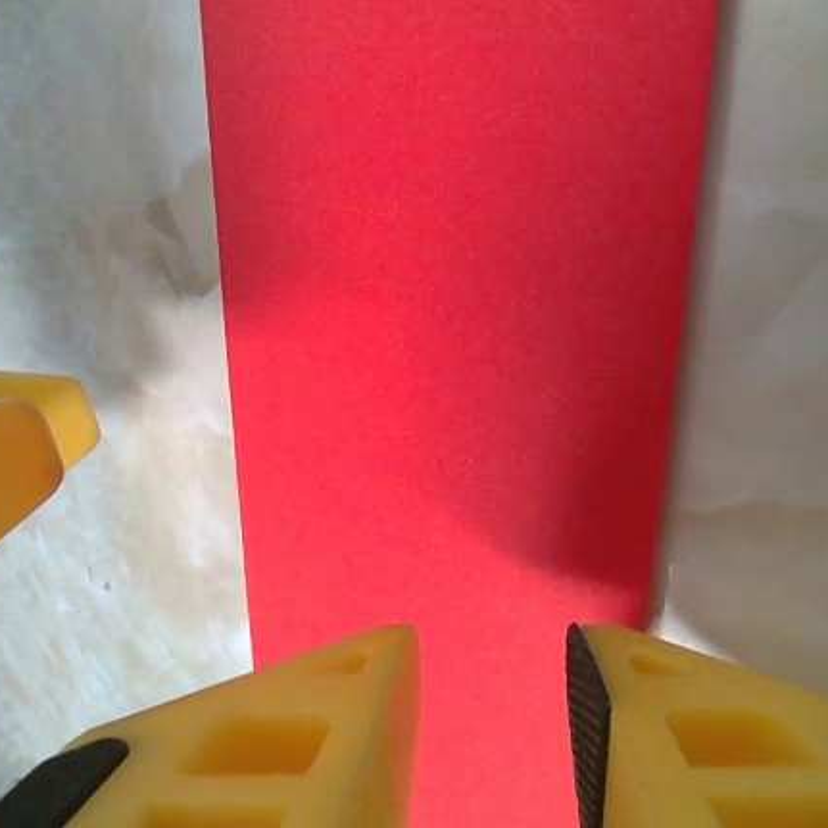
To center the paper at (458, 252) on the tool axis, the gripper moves 0.2 inches left and 1.6 inches up.
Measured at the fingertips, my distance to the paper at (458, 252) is 2.2 inches.
